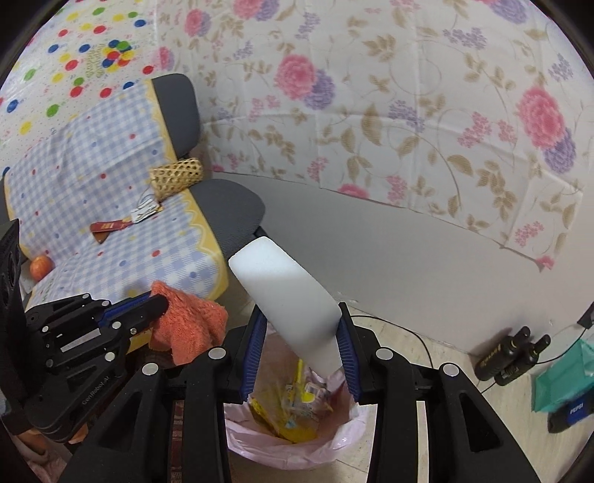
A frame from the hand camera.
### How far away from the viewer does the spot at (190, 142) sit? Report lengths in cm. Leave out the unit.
52.4

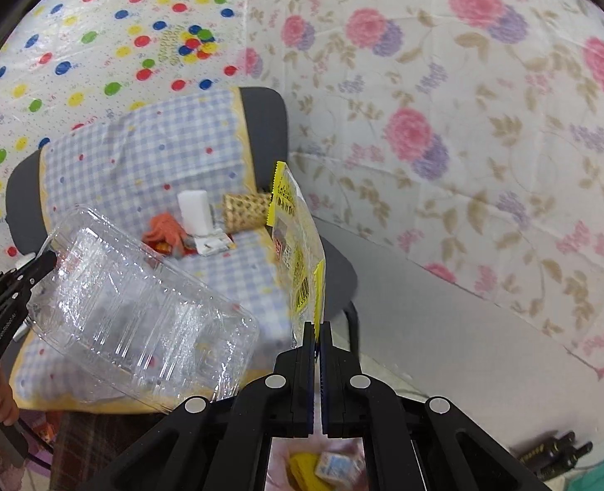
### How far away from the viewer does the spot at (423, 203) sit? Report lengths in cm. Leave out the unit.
47.6

